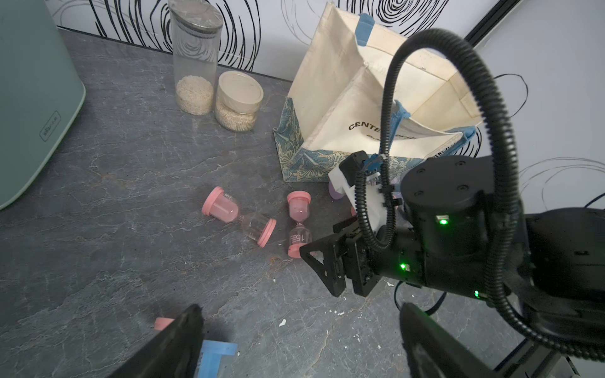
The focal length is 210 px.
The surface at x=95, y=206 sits 11 inches from the camera.
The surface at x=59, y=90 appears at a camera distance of 10 inches.
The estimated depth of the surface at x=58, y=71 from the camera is 10 inches.
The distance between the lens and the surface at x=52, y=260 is 9 inches.
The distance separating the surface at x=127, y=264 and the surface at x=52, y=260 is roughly 3 inches.
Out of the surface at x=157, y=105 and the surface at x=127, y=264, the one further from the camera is the surface at x=157, y=105.
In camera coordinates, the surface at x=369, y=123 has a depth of 14 inches.
